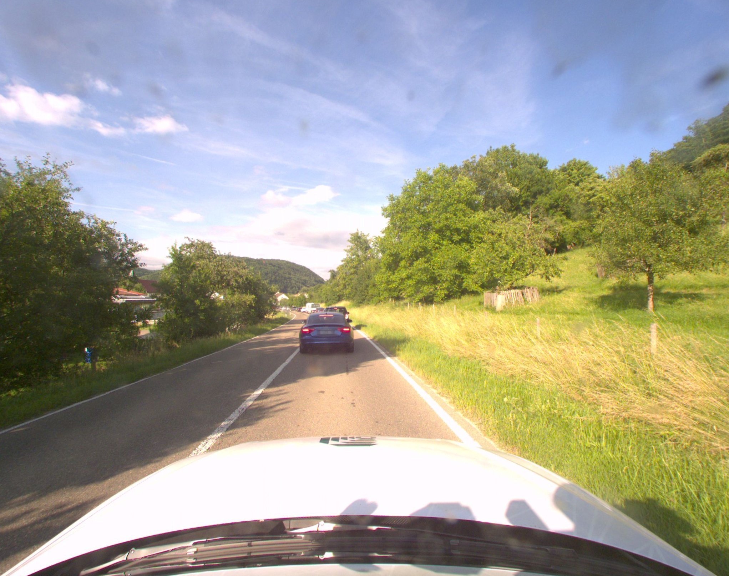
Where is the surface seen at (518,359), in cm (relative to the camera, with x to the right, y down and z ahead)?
(288, 134, 666)

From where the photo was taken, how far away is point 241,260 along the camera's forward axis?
28.7m

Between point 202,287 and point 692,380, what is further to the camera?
point 202,287

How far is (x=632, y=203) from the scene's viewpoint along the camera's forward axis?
41.9ft

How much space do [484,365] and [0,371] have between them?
401 inches

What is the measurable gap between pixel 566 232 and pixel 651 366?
39469mm

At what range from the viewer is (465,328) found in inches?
495

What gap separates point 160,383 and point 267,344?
289 inches

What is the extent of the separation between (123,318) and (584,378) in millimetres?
10620

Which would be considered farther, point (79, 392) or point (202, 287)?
point (202, 287)

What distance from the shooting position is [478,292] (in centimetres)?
2836

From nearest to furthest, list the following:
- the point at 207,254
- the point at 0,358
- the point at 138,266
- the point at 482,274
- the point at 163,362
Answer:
the point at 0,358
the point at 163,362
the point at 138,266
the point at 482,274
the point at 207,254

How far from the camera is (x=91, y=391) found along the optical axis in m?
6.03

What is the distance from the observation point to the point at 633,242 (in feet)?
38.1

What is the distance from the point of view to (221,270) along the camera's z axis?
26.0 m

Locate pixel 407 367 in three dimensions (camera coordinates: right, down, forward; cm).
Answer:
(105, 198, 865)

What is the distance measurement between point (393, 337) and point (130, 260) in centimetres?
1059

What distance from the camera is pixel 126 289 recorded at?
10.0 meters

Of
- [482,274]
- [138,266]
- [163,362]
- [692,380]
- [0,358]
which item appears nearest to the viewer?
[692,380]

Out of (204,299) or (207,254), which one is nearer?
(204,299)

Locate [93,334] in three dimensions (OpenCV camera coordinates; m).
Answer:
(-6.48, 1.10, 7.82)

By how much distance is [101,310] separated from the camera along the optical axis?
25.1 ft

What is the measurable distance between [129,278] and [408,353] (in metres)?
9.21
